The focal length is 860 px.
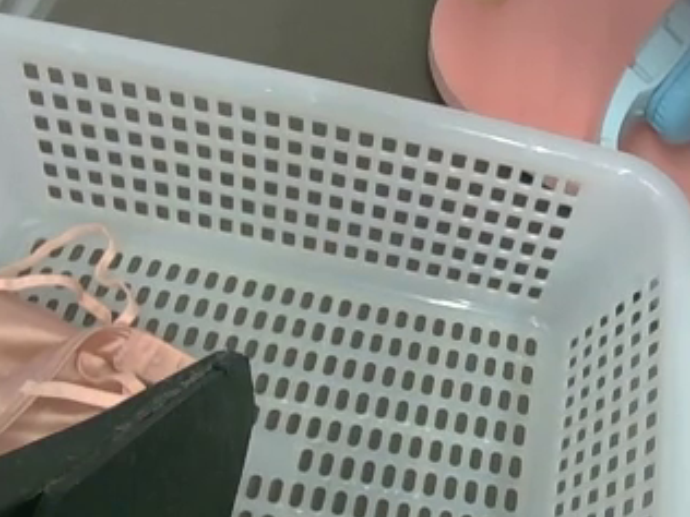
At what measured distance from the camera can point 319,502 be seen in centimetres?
38.5

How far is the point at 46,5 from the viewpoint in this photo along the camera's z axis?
1.809 feet

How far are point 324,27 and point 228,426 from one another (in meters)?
0.426

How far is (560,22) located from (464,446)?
0.883ft

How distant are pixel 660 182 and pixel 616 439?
0.364ft

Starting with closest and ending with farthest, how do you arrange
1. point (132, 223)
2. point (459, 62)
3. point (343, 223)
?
1. point (343, 223)
2. point (132, 223)
3. point (459, 62)

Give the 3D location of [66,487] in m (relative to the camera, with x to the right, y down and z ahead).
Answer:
(-0.028, 0.024, 0.093)

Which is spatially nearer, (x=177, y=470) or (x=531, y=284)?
(x=177, y=470)

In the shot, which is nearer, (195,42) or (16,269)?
(16,269)

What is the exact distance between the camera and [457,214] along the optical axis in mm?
393

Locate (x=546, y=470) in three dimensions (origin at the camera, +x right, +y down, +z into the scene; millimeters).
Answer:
(93, 98, 383)

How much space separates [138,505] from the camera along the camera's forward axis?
4.30 inches

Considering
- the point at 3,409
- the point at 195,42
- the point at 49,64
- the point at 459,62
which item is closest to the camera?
the point at 3,409

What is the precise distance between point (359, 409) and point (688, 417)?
163 mm

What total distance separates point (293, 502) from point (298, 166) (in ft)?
0.496

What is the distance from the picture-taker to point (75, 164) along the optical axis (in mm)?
422

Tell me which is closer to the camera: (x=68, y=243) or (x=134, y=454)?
(x=134, y=454)

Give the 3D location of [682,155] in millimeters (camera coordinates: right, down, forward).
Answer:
(189, -58, 456)

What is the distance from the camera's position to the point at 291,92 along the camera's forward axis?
368mm

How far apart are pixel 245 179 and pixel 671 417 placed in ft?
0.726

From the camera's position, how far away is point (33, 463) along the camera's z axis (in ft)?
0.331

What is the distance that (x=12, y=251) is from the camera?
437mm

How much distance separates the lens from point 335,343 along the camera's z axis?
419 millimetres
